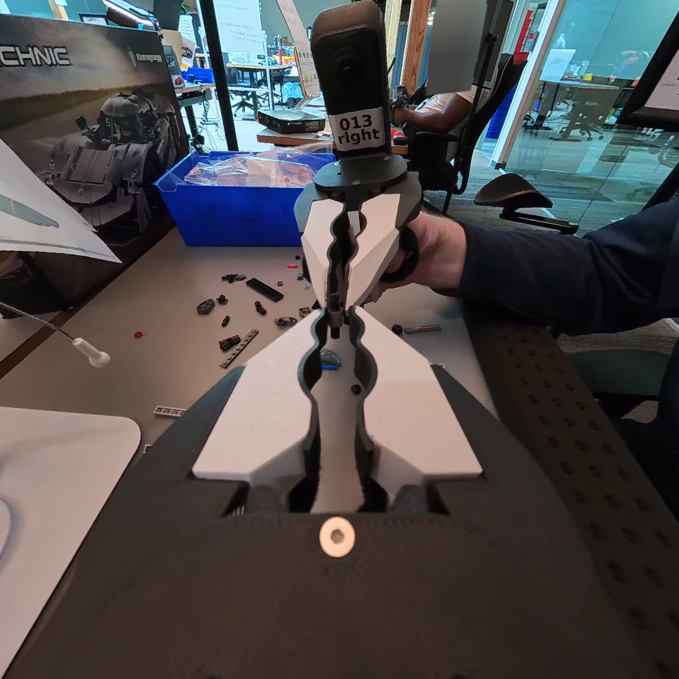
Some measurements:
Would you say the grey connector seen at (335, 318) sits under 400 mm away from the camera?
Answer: yes
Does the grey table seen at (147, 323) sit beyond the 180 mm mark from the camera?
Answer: yes
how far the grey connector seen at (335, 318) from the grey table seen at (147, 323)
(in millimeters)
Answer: About 314 mm, straight-line.
